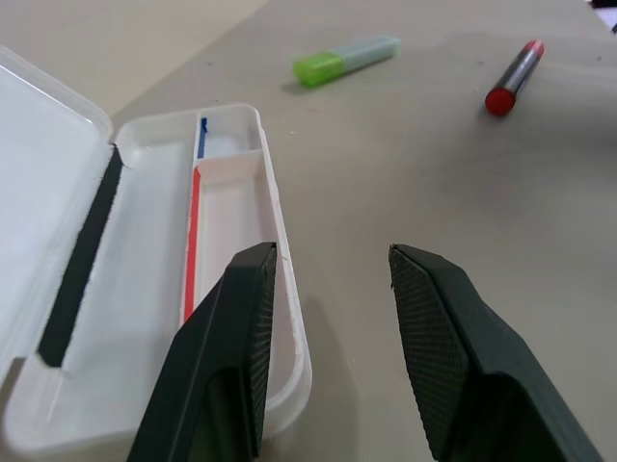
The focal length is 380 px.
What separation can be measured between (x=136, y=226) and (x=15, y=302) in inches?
2.47

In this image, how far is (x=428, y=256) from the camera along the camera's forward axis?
0.09 meters

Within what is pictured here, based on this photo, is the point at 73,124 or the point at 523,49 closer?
the point at 73,124

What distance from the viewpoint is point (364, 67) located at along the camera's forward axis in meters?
0.31

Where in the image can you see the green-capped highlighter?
(346, 60)

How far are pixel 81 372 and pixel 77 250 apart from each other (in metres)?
0.05

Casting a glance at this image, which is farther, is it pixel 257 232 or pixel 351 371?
pixel 257 232

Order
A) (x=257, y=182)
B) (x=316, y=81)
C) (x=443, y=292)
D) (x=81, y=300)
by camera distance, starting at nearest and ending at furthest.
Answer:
(x=443, y=292) → (x=81, y=300) → (x=257, y=182) → (x=316, y=81)

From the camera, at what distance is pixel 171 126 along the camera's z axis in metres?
0.22

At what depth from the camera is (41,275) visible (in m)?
0.14

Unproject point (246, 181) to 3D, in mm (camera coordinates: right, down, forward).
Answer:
(-32, -27, 199)

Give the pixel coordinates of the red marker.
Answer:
[513, 78]

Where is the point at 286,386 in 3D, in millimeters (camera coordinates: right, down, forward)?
(-6, 41, 102)

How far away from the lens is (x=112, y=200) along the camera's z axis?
0.19 m

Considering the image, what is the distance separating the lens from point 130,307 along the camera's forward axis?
148 millimetres

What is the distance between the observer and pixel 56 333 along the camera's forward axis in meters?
0.13

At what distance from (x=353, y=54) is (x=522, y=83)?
0.406 ft

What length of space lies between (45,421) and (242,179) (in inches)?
5.07

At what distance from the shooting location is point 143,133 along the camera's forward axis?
8.73 inches
